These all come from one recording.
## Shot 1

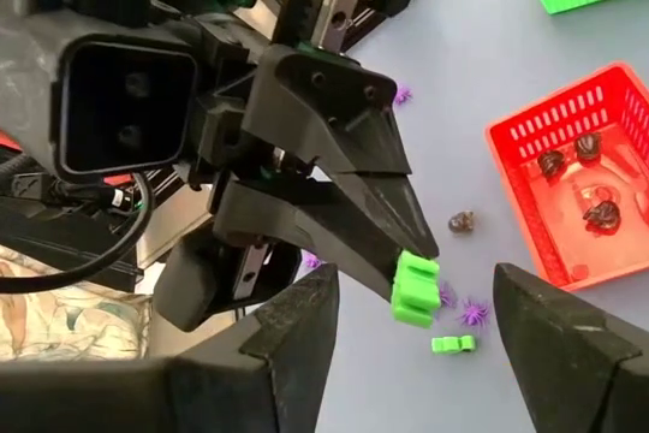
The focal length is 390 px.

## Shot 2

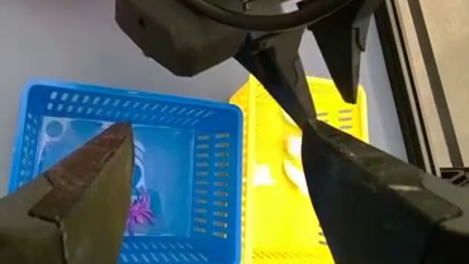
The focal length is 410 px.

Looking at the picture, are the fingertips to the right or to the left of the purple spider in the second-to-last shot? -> left
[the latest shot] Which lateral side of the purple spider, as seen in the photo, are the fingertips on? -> right
